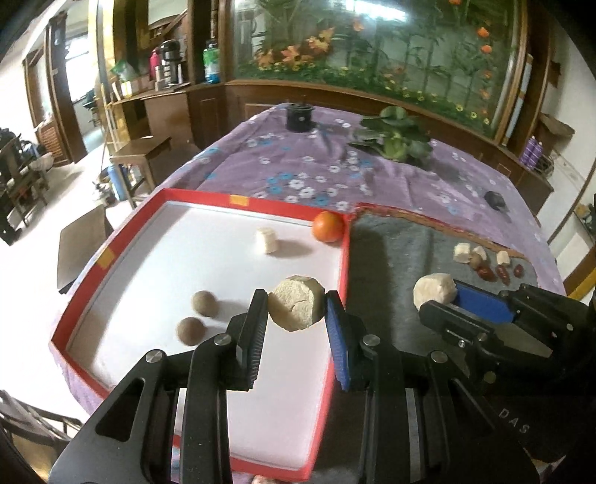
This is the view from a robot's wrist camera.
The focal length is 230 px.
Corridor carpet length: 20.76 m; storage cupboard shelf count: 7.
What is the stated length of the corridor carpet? The stated length of the corridor carpet is 20.76 m.
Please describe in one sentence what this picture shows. The picture shows black gripper jaws holding a pale, rounded piece above a table in a room, with several small items laid out on the table's surface.
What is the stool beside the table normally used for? A stool is normally used for sitting on.
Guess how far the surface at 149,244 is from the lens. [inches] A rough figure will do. 10
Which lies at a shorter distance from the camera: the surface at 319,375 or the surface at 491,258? surface at 319,375
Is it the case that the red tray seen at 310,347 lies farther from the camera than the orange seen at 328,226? No.
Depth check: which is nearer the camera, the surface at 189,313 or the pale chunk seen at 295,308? pale chunk seen at 295,308
